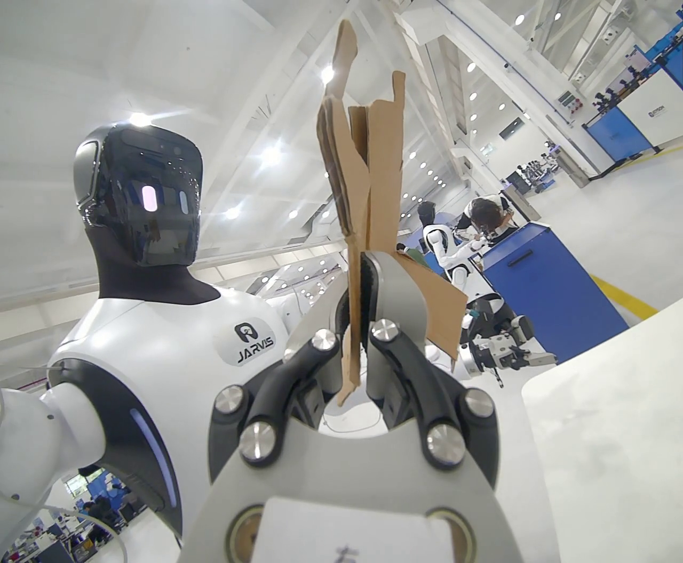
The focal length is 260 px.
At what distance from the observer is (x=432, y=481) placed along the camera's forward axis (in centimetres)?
5.3

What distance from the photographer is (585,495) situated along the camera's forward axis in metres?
0.373

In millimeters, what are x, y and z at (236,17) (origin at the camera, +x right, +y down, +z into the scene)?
(-1305, -2913, 2714)

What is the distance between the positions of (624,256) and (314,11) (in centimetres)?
432.5

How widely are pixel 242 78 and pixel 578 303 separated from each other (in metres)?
4.263

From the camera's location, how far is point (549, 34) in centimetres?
454.5

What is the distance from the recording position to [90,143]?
1.044 ft

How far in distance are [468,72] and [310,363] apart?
23.154 ft

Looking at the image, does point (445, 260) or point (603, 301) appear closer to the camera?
point (603, 301)

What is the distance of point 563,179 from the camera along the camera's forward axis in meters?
5.502

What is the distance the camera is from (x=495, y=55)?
3826 millimetres

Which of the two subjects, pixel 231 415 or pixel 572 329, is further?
pixel 572 329

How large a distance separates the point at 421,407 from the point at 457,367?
0.591 m

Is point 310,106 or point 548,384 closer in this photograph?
point 548,384

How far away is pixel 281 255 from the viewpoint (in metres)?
6.414

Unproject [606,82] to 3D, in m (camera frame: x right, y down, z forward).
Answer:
(4.758, -3.530, 4.397)

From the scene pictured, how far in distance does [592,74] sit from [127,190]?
7704 millimetres

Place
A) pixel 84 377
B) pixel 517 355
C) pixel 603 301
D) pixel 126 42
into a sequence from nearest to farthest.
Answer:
pixel 84 377
pixel 517 355
pixel 603 301
pixel 126 42

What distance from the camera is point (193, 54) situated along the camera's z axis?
2.748 m

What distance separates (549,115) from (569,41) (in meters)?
2.267

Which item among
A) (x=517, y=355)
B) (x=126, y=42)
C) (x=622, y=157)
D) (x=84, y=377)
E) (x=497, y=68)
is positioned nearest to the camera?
(x=84, y=377)

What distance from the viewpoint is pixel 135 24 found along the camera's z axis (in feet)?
7.243

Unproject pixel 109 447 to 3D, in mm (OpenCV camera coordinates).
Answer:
(-269, 195, 259)
